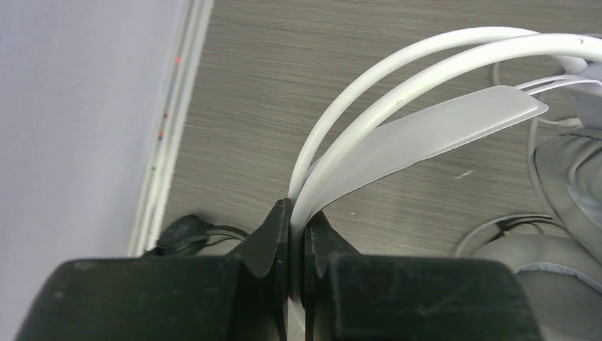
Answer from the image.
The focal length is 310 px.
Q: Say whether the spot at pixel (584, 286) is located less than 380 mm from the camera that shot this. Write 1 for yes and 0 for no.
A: 1
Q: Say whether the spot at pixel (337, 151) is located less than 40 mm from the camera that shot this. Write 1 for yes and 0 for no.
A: 0
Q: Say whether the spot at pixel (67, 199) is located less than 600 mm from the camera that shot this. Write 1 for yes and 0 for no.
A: 1
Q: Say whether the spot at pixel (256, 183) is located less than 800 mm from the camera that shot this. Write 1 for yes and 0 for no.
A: 1
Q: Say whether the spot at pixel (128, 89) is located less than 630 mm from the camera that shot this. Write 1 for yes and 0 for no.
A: 1
